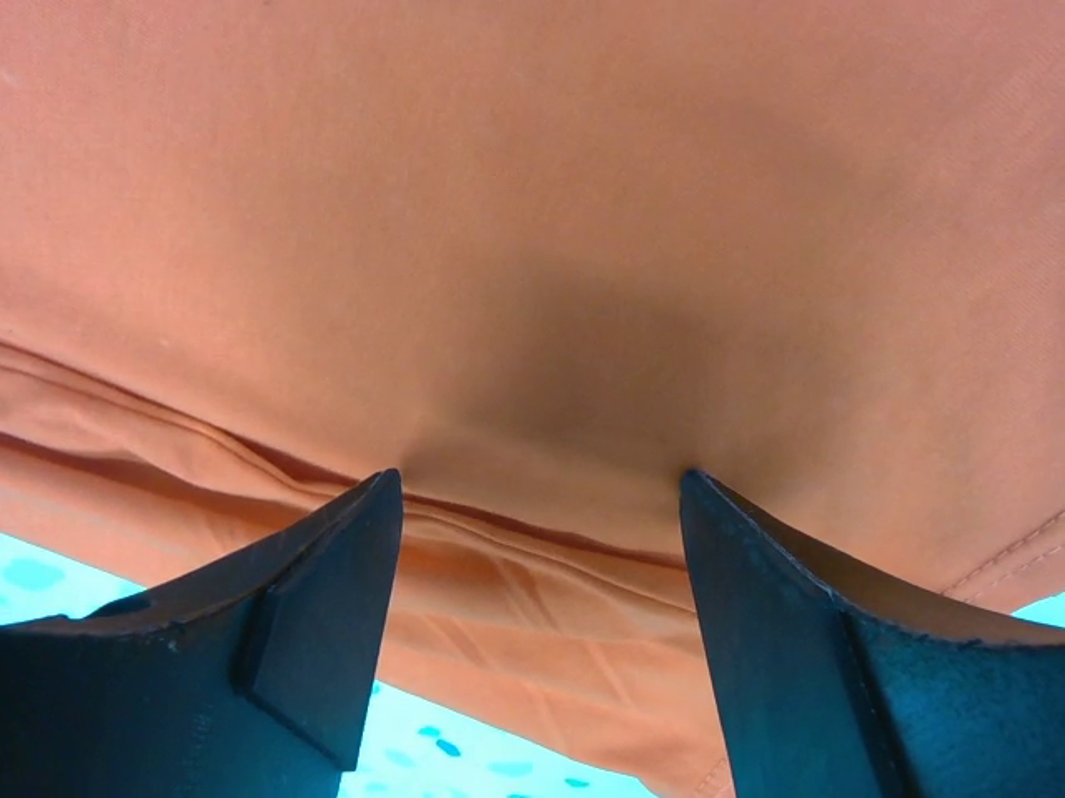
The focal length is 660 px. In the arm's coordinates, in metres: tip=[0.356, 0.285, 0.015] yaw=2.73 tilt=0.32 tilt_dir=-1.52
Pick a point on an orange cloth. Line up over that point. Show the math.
Orange cloth: at (549, 256)
Going straight down, the gripper lands at: (542, 476)
Gap right in the image ≈ 0.002 m
Gap up in the image ≈ 0.055 m
Image right, in the arm's axes = (cos(yaw), sin(yaw)) = (cos(2.73), sin(2.73)) = (-0.916, 0.400)
Image up, in the arm's axes = (-sin(yaw), cos(yaw)) = (-0.400, -0.916)
Move = gap right × image right + gap up × image up = 0.002 × (-0.916, 0.400) + 0.055 × (-0.400, -0.916) = (-0.024, -0.050) m
New position = tip + move = (0.356, 0.285) + (-0.024, -0.050) = (0.332, 0.235) m
Length of the move = √((-0.024)² + (-0.050)²) = 0.055 m
Lined up before moving (within 0.02 m)? 0.055 ≥ 0.02, so no
